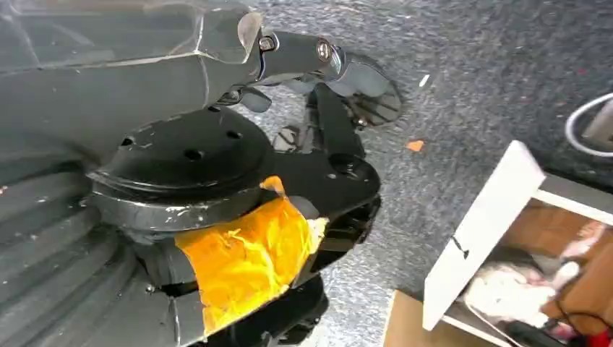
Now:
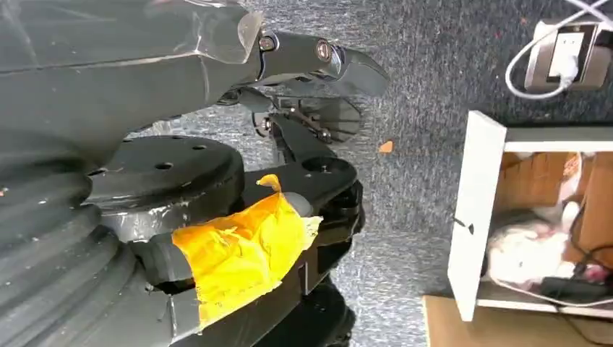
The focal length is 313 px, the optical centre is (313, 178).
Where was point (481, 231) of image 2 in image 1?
[475, 260]
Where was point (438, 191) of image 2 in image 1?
[448, 205]
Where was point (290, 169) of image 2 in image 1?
[315, 161]
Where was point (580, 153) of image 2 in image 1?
[604, 223]
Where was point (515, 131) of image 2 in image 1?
[552, 179]
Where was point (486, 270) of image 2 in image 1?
[464, 293]
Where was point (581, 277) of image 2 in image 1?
[549, 331]
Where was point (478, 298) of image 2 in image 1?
[445, 314]
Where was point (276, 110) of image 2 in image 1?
hidden
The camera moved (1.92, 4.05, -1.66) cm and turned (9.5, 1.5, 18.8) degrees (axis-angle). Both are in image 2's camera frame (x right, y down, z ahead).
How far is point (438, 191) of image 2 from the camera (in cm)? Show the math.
Match in image 1: (448, 205)
Lens distortion: small
Corrected for the turn = (448, 205) rotated by (-9.5, -1.5, -18.8) degrees = (451, 212)
Parallax in y = 212 - 191 = 21 px
Pixels from centre = 212 - 178 = 34 px
Depth = (focal length * move down - pixels from centre * move ahead) / parallax = (313 * 4.05 - 34 * (-1.66)) / 21 = (1267.65 - (-56.44)) / 21 = 1324.09 / 21 = 63.1 cm
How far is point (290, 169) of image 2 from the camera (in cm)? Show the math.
Match in image 1: (315, 161)
Lens distortion: small
Corrected for the turn = (315, 161) rotated by (-9.5, -1.5, -18.8) degrees = (310, 214)
Parallax in y = 214 - 169 = 45 px
Pixels from centre = 214 - 178 = 36 px
Depth = (focal length * move down - pixels from centre * move ahead) / parallax = (313 * 4.05 - 36 * (-1.66)) / 45 = (1267.65 - (-59.76)) / 45 = 1327.41 / 45 = 29.5 cm
